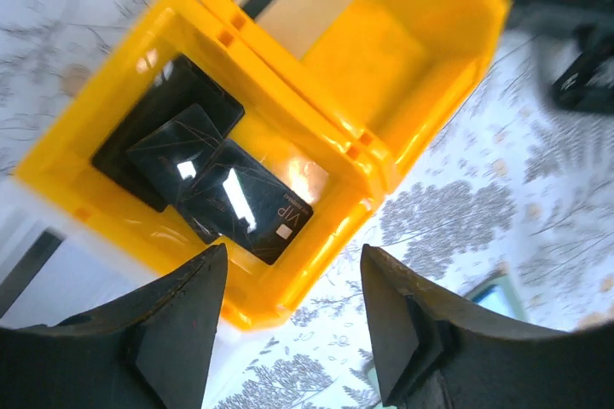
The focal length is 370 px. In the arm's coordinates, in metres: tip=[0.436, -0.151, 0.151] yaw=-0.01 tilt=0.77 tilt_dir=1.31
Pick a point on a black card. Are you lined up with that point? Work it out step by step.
Black card: at (240, 200)
Going straight down, the gripper lands at: (259, 214)
Gap right in the image ≈ -0.014 m
Gap up in the image ≈ 0.010 m
Image right, in the arm's axes = (cos(yaw), sin(yaw)) = (cos(-0.01), sin(-0.01)) = (1.000, -0.010)
Image up, in the arm's axes = (-sin(yaw), cos(yaw)) = (0.010, 1.000)
Move = gap right × image right + gap up × image up = -0.014 × (1.000, -0.010) + 0.010 × (0.010, 1.000) = (-0.014, 0.010) m
Goal = tip + move = (0.436, -0.151) + (-0.014, 0.010) = (0.422, -0.141) m
Distance to move = √((-0.014)² + 0.010²) = 0.017 m
Lined up (within 0.02 m)? 0.017 < 0.02, so yes
